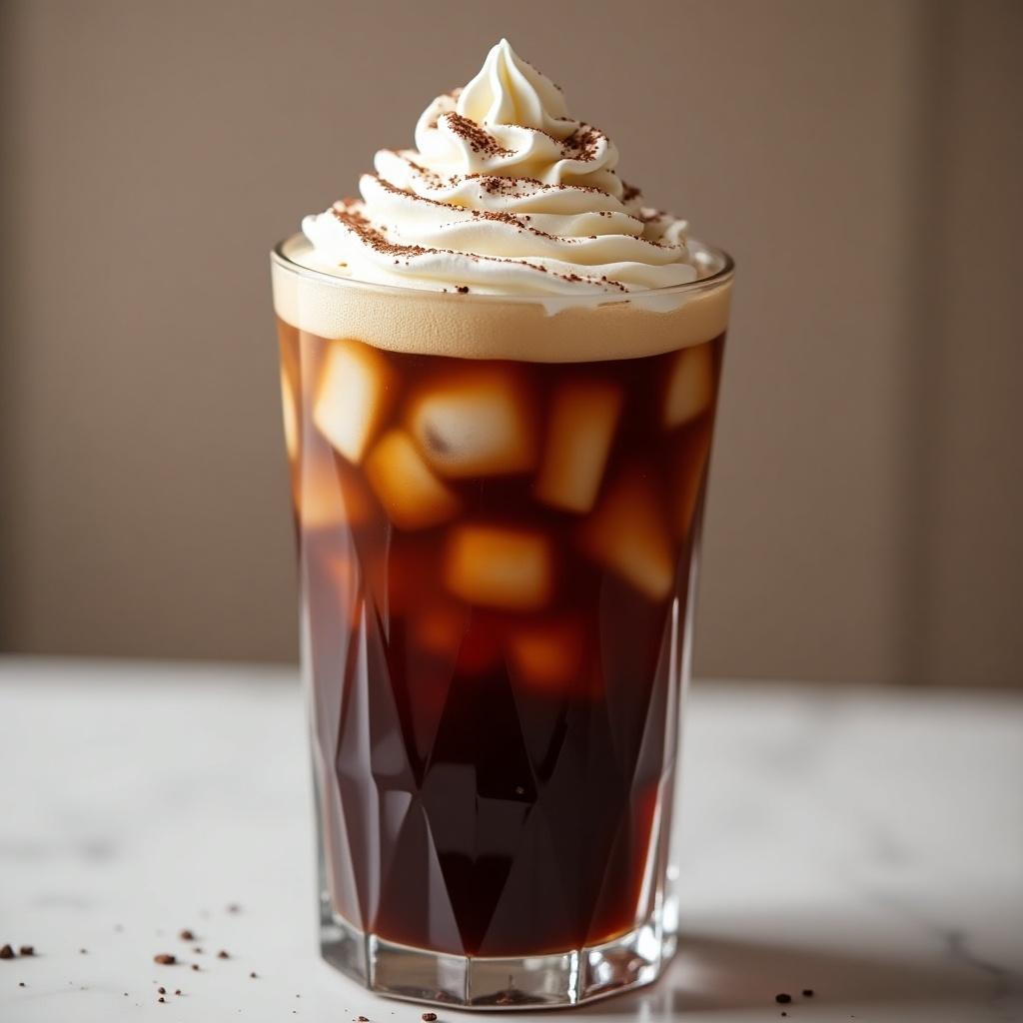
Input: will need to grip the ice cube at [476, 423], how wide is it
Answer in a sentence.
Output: I'd estimate 2.4cm.
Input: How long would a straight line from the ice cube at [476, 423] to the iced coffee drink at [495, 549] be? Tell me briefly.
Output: Just about 2.5cm.
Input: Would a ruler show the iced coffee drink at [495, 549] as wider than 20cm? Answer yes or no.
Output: No.
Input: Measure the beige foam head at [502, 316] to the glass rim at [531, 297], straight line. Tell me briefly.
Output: About 0.7cm apart.
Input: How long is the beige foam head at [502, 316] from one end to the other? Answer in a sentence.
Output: It measures roughly 8.4cm.
